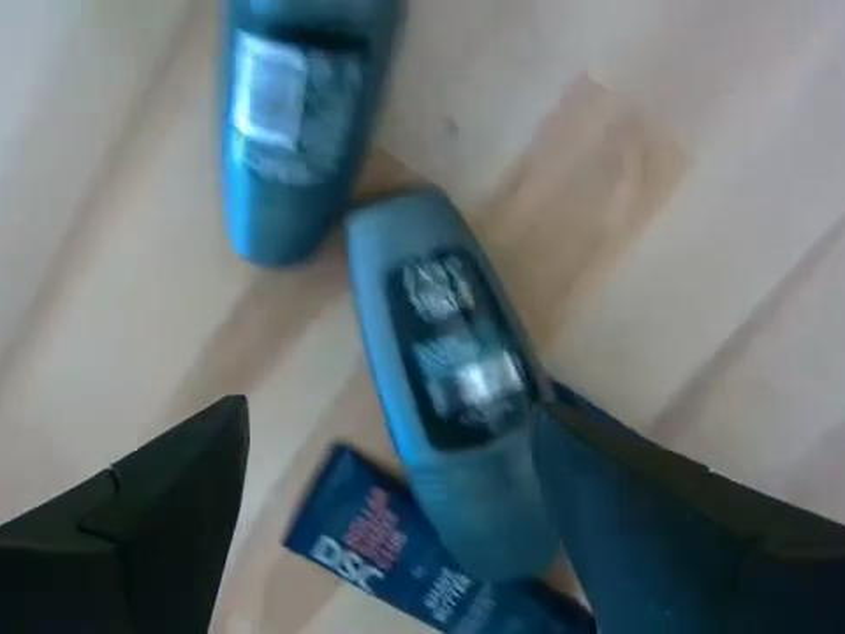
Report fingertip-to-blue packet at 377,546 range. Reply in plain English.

That's about 126 mm.

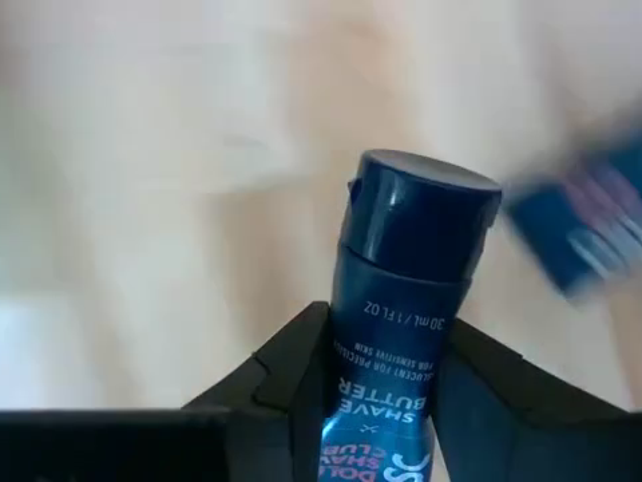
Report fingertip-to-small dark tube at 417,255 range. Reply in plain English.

That's about 38 mm.

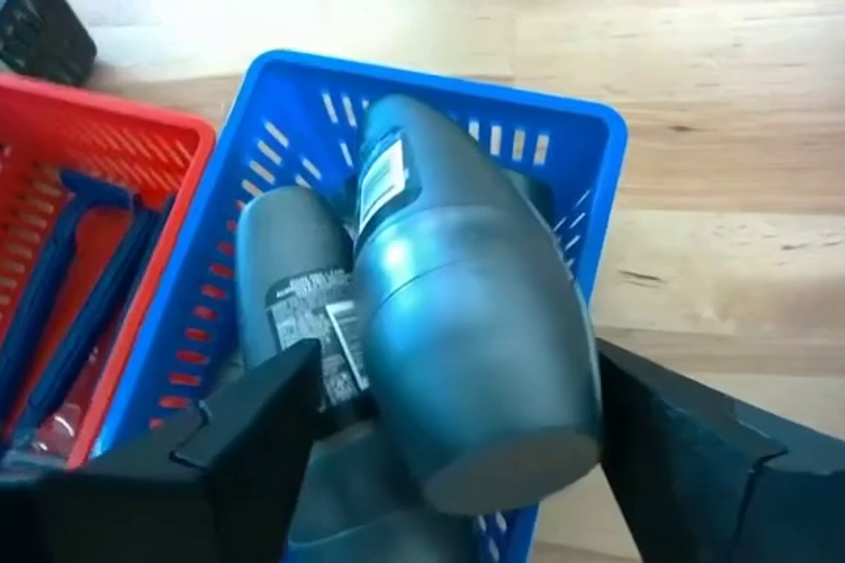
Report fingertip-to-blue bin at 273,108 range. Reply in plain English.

That's about 106 mm.

